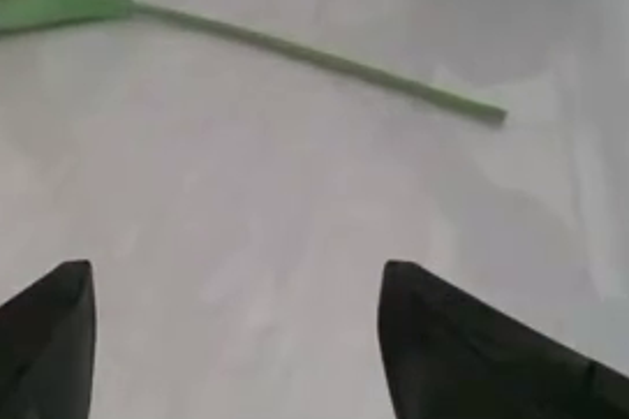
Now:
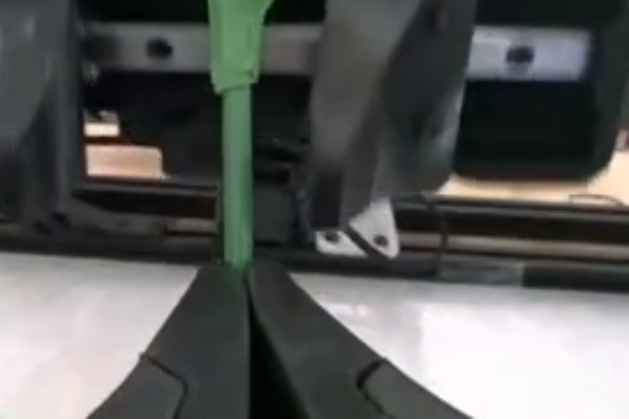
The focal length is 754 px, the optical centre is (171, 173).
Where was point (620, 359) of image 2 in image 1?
out of view
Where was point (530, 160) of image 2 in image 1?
moved
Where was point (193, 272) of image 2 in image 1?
out of view
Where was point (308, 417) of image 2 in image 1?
on the gripper
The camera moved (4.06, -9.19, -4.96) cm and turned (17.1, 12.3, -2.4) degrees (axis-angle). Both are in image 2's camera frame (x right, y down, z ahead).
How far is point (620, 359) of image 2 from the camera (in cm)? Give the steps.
In image 1: out of view, so can't triangulate
Depth by eye: about 41.4 cm
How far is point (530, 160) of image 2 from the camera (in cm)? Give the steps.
In image 1: it moved, so can't triangulate
Depth by eye: about 16.9 cm
